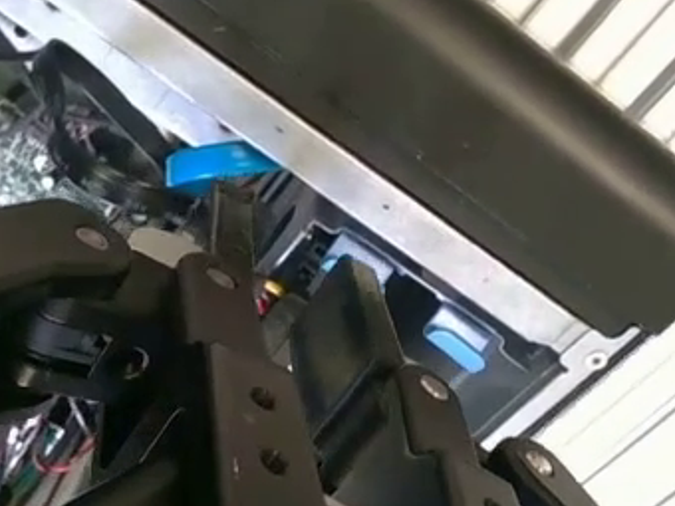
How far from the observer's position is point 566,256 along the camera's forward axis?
0.570 ft

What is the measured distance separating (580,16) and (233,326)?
243 mm

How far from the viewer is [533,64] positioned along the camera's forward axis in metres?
0.164

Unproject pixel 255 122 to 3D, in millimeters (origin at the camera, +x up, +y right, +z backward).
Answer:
(27, -17, -164)

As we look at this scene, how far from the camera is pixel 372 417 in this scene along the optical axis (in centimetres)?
12.2

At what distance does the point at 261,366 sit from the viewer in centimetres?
10.0

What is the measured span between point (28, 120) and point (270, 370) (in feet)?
0.856

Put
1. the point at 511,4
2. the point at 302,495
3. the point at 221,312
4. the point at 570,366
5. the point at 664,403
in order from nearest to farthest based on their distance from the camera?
the point at 302,495 → the point at 221,312 → the point at 570,366 → the point at 511,4 → the point at 664,403

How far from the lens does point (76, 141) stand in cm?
31.7

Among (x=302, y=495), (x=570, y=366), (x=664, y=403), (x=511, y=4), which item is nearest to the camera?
(x=302, y=495)

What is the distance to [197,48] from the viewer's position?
0.518 ft

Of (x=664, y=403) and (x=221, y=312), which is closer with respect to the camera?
(x=221, y=312)

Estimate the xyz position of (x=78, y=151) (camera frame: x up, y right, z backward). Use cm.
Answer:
(4.2, -10.7, -31.7)

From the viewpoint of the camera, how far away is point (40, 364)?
106 millimetres

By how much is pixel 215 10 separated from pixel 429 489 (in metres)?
0.101

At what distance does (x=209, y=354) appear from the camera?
97 millimetres

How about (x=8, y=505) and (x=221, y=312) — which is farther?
(x=8, y=505)

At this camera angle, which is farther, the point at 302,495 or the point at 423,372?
the point at 423,372

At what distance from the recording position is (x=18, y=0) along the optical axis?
0.734ft

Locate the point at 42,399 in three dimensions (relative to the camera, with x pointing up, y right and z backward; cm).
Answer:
(-2.1, -4.3, -11.0)

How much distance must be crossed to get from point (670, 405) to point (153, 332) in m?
0.334

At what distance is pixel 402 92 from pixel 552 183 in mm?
37
